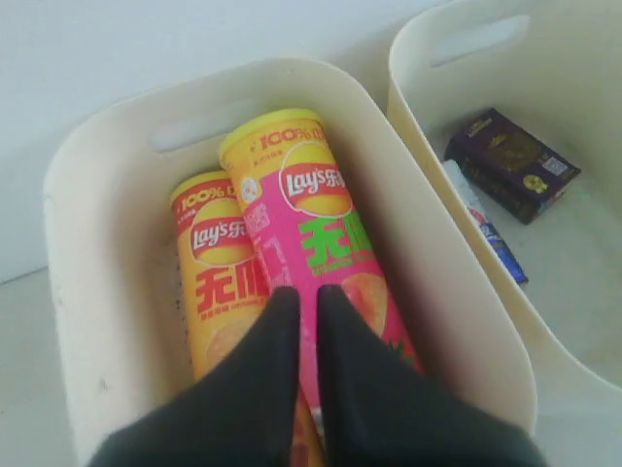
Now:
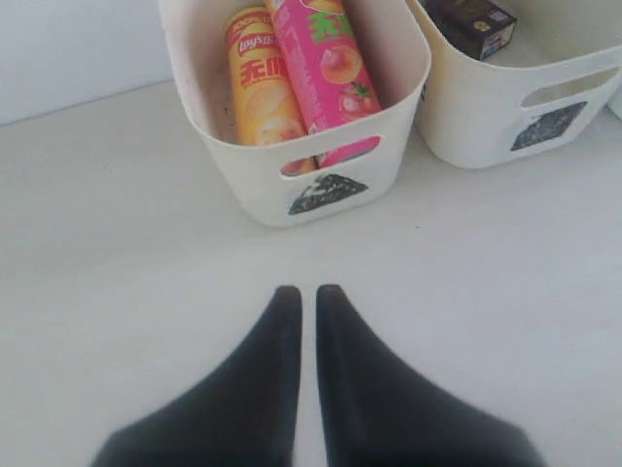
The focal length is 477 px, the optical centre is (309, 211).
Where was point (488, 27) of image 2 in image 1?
[544, 186]
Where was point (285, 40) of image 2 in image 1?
[263, 252]
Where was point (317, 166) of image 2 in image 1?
out of view
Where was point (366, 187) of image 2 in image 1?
out of view
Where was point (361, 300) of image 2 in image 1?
out of view
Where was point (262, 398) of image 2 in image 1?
on the gripper
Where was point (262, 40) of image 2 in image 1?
[228, 230]
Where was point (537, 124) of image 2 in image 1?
out of view
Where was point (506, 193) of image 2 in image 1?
[592, 436]
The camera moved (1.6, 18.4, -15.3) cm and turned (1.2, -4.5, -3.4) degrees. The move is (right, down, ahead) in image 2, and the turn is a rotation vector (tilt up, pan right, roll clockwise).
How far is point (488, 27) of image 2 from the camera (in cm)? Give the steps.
Same point in image 1: (544, 186)
Lens distortion: small
Without the rotation = (544, 186) rotated by (-1.2, 4.5, 3.4) degrees = (593, 211)
Shift in y = 211 - 27 = 184 px
Pixels from centre = 211 - 211 = 0 px
Depth = (focal length × move down - pixels from centre × move ahead) / shift = (477 × 18.4 - 0 × (-15.3)) / 184 = (8776.8 - 0) / 184 = 8776.8 / 184 = 47.7 cm
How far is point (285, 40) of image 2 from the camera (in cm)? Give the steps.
Same point in image 1: (263, 252)
Lens distortion: small
Without the rotation = (263, 252) rotated by (-1.2, 4.5, 3.4) degrees = (298, 260)
Shift in y = 260 - 40 = 220 px
Pixels from centre = 260 - 211 = 49 px
Depth = (focal length × move down - pixels from centre × move ahead) / shift = (477 × 18.4 - 49 × (-15.3)) / 220 = (8776.8 - (-749.7)) / 220 = 9526.5 / 220 = 43.3 cm
